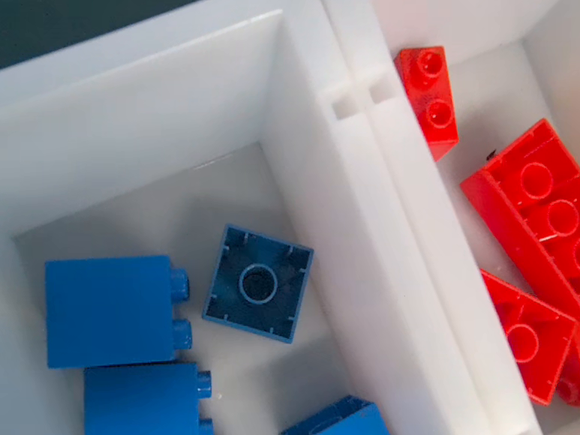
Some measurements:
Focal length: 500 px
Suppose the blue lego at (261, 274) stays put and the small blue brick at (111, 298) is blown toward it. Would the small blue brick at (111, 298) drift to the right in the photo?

yes

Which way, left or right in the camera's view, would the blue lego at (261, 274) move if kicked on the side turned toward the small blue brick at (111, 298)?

right

